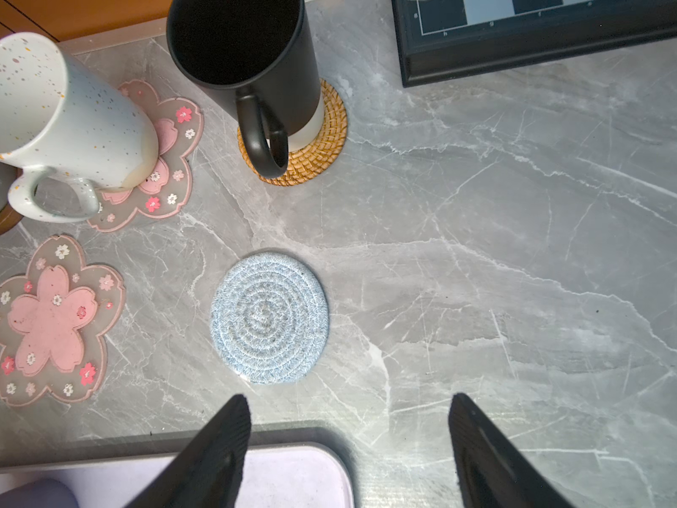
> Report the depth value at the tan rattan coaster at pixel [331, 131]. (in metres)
0.262 m
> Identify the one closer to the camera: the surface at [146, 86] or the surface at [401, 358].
The surface at [401, 358]
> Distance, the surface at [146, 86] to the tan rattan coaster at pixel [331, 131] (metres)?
0.214 m
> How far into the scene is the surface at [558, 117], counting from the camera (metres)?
0.234 m
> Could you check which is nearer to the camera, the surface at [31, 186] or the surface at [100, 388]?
The surface at [31, 186]
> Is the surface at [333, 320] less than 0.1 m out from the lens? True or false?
False
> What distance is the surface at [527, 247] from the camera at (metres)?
0.227 m
